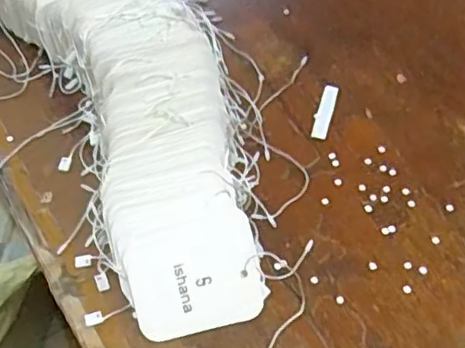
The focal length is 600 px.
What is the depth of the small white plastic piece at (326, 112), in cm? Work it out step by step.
Endpoints: (332, 84), (316, 140)
True span ≈ 3.9 cm
Apparent span = √((332 − 316)² + (140 − 84)²) = 58 px
Distance from the camera = focal length × true span / apparent span = 600 × 3.9 / 58 = 40.3 cm
